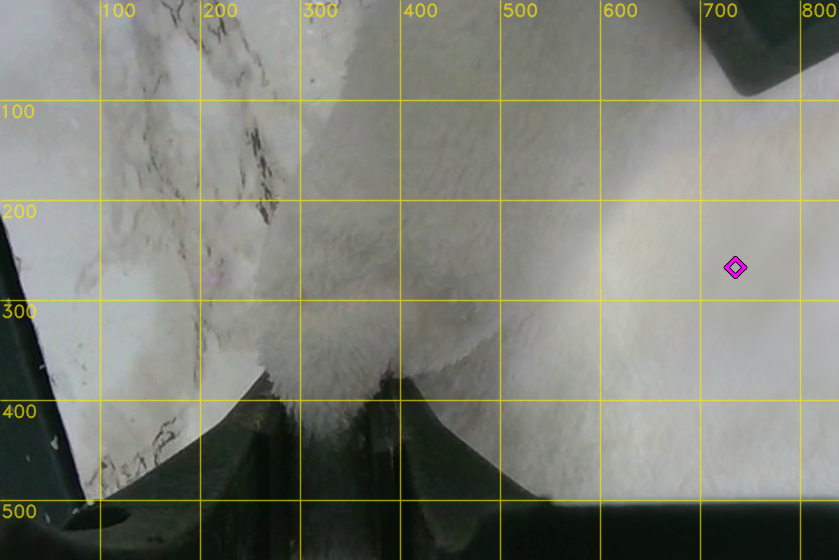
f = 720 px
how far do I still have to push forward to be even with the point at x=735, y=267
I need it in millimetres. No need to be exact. 9 millimetres
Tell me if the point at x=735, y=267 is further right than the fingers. Yes
